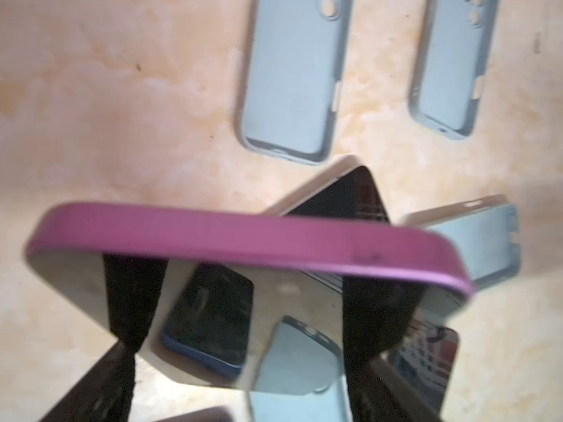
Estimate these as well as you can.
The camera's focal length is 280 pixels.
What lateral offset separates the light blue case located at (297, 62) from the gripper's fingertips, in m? 0.044m right.
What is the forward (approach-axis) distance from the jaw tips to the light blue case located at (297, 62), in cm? 16.3cm.
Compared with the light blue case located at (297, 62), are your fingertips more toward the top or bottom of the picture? Bottom.
